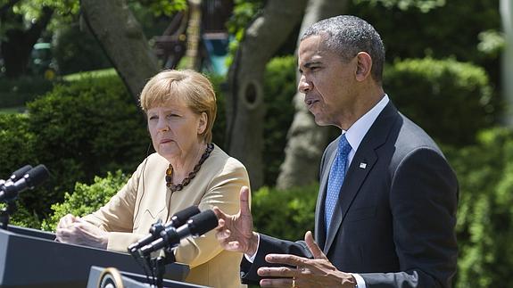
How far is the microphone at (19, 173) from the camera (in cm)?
738.7
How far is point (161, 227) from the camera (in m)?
6.289
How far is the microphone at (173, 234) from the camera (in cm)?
621.1
